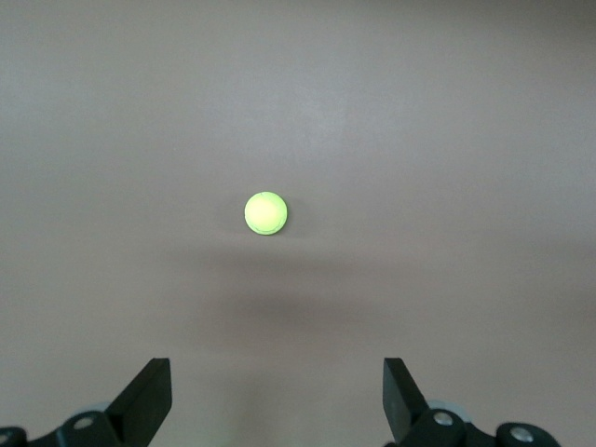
How far is the yellow-green tennis ball beyond where the jaws currently end, along the gripper axis?
Around 39.3 cm to go.
Move the end effector until it points at the yellow-green tennis ball — how far in each direction, sideways and vertical?
I'd say 4.4 cm left and 5.5 cm up.
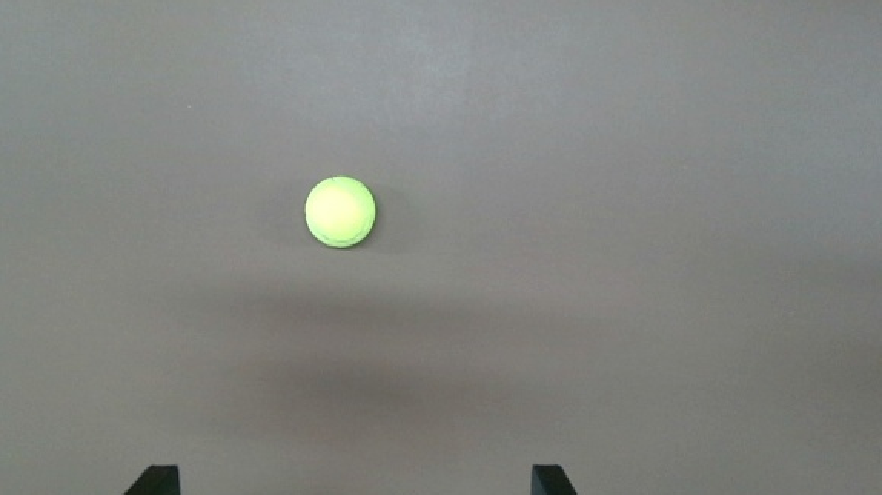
How far is the yellow-green tennis ball beyond where the jaws currently end, along the gripper axis?
Around 39.4 cm to go.
Move the end effector until it points at the yellow-green tennis ball — how far in each direction, sideways and vertical?
I'd say 4.1 cm left and 6.6 cm up.
